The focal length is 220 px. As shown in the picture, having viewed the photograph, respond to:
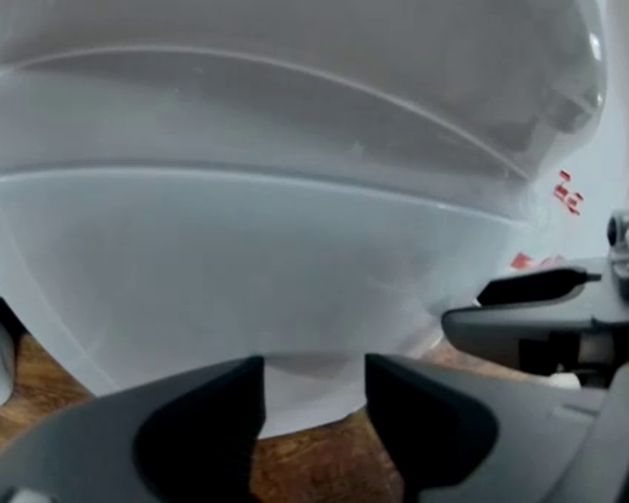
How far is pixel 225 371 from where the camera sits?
0.235 ft

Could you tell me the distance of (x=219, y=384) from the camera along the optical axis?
2.45 inches

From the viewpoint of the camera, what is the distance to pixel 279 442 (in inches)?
10.42

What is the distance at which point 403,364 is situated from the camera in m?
0.078

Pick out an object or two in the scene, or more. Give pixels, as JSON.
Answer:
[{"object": "cabinet door", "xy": [239, 274]}]

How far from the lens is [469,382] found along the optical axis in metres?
0.055
